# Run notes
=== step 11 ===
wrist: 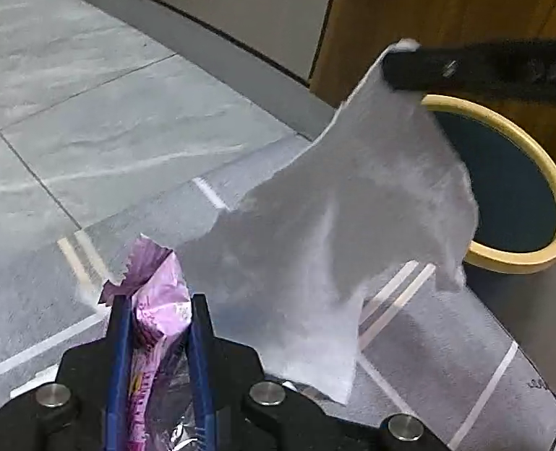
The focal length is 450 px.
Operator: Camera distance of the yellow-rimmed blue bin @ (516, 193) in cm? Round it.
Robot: About 52 cm
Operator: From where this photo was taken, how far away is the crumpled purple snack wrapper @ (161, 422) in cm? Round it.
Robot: About 10 cm
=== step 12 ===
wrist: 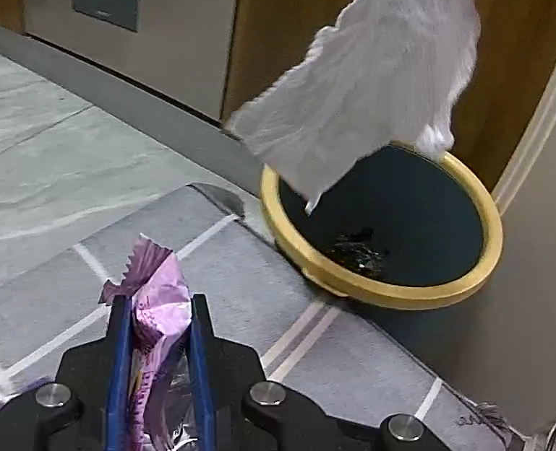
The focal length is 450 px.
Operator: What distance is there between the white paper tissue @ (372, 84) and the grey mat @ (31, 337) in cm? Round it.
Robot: About 29 cm
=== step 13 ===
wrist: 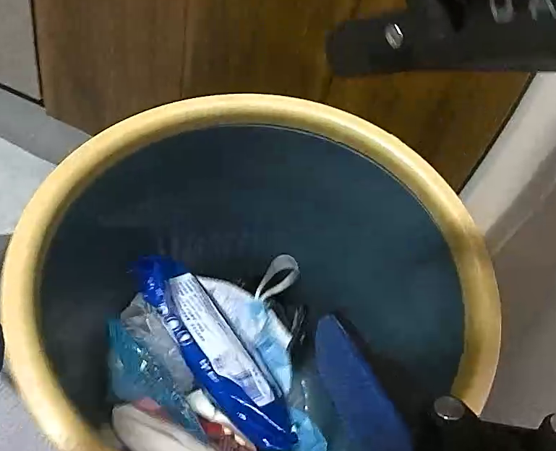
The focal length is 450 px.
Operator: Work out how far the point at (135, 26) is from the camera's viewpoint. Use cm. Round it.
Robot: About 34 cm
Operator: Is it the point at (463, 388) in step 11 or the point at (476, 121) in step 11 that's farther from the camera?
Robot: The point at (476, 121) in step 11
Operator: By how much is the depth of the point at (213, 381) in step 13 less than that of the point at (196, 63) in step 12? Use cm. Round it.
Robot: 41 cm
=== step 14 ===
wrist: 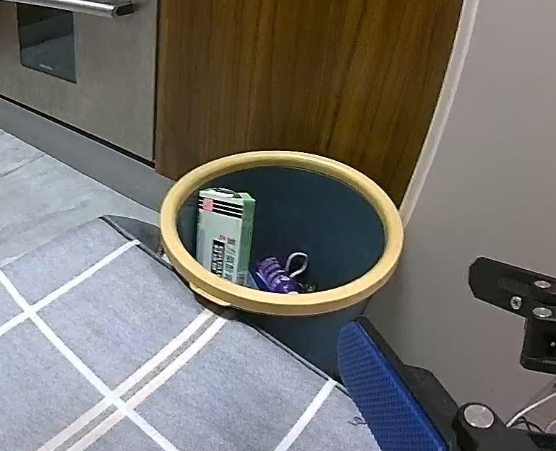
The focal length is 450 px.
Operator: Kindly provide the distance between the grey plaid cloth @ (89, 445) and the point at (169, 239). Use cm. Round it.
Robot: About 21 cm
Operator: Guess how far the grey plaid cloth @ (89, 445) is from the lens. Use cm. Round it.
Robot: About 28 cm
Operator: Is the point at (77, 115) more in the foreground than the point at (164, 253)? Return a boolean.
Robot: False
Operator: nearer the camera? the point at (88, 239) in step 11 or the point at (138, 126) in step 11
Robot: The point at (88, 239) in step 11
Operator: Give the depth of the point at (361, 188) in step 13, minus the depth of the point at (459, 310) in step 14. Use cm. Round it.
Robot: -20 cm
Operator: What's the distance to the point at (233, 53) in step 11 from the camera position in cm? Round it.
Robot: About 82 cm
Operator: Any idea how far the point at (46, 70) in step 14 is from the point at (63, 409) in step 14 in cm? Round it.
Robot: About 74 cm
